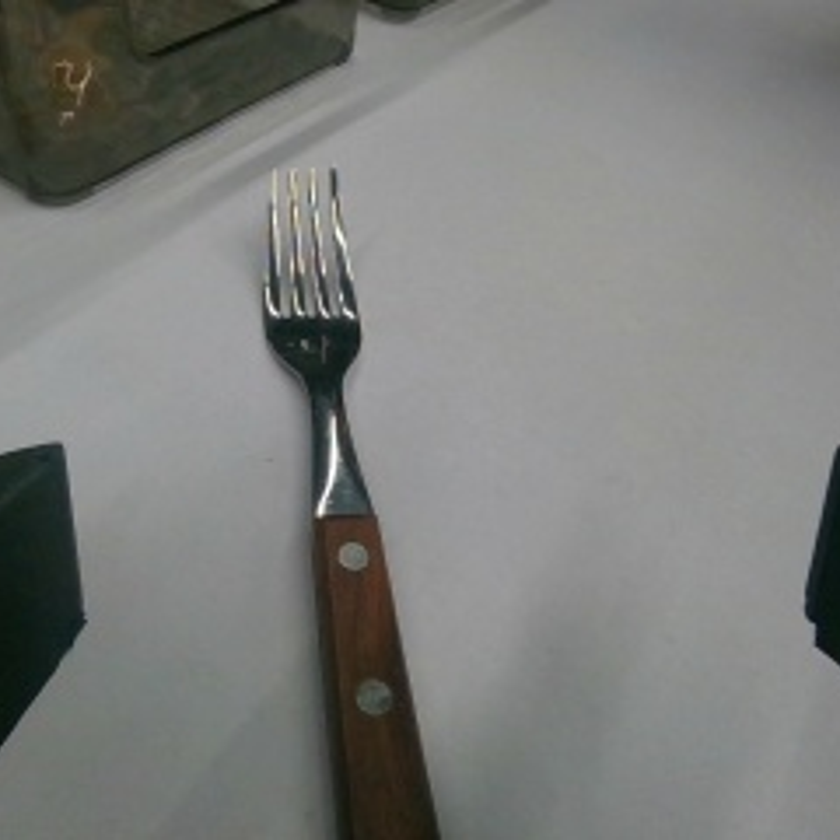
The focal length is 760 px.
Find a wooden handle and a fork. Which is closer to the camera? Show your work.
Wooden handle: pixel (383, 792), depth ≈ 11.5 cm
Fork: pixel (313, 316), depth ≈ 19.5 cm
Compare the depths: 11.5 < 19.5
Answer: wooden handle
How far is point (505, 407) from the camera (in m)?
0.185
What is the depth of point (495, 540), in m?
0.160
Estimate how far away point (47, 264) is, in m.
0.200
